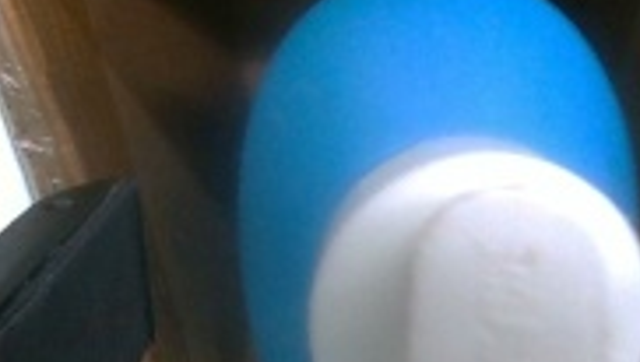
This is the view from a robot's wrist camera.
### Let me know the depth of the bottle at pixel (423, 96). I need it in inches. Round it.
Roughly 3 in.

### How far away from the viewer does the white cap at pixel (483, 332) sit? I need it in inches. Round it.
It's 3 in away.

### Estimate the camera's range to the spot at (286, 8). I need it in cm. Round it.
Roughly 25 cm.

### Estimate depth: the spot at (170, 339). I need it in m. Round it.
It's 0.12 m away.

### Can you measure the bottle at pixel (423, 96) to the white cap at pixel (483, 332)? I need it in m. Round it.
Estimated: 0.03 m.

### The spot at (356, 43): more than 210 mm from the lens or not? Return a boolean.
False

